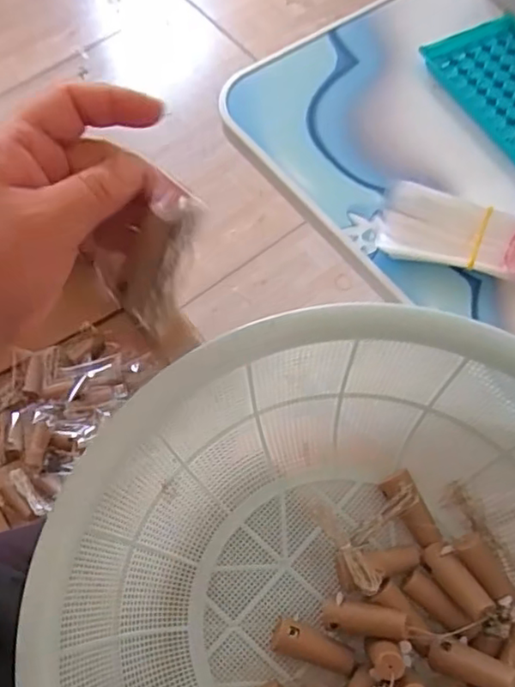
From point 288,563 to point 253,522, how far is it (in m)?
0.035

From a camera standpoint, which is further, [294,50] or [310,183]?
[294,50]

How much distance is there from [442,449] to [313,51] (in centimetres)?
31.8

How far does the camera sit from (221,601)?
0.360 meters

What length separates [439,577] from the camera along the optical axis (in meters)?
0.351

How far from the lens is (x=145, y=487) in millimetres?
321

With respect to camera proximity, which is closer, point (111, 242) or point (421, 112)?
point (111, 242)

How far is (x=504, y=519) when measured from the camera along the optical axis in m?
0.371

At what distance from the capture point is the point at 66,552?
275 mm

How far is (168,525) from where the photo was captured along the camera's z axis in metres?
0.355

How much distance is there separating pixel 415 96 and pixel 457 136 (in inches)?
1.89

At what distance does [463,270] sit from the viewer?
38.8 cm

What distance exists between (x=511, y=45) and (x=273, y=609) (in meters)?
0.452

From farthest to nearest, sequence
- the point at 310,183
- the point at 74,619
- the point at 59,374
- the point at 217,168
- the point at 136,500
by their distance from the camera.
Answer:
the point at 217,168 > the point at 59,374 > the point at 310,183 > the point at 136,500 > the point at 74,619

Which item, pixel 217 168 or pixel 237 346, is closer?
pixel 237 346

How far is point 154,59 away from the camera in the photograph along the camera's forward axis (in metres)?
1.546

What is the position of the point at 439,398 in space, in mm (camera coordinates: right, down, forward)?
(109, 34, 356)

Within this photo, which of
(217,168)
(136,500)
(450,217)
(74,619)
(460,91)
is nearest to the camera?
(74,619)

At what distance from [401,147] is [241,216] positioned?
25.84 inches

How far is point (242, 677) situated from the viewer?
1.127ft

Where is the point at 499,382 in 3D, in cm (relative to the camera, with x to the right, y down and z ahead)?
(13.2, 2.3, 32.9)

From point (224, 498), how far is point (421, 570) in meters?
0.133

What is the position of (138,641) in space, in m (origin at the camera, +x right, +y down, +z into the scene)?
(-0.071, 0.177, 0.329)
